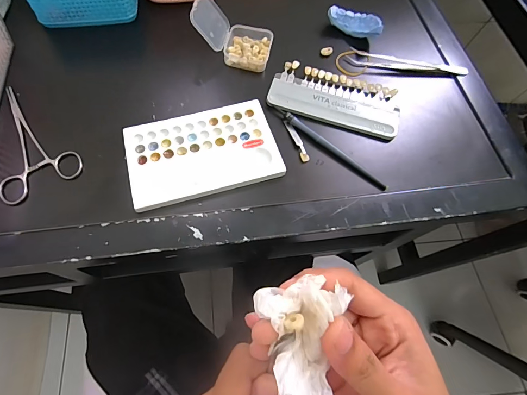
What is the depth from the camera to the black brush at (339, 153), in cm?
33.6
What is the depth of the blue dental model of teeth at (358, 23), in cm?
40.6
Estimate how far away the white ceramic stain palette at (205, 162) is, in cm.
33.2
